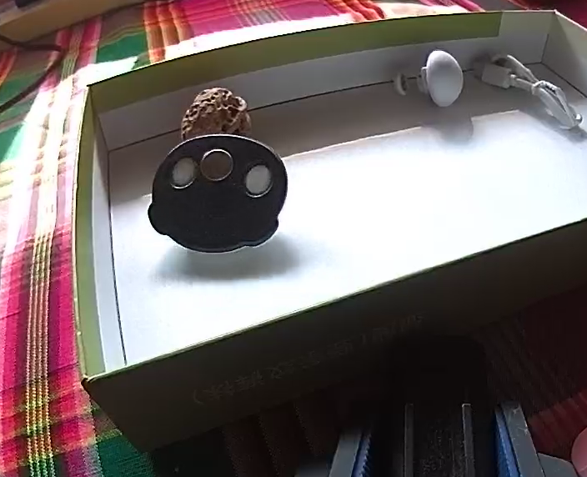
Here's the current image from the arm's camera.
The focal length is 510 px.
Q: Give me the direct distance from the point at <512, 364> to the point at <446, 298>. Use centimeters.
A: 3.3
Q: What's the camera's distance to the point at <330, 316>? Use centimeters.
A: 11.1
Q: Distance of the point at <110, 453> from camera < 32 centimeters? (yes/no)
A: Yes
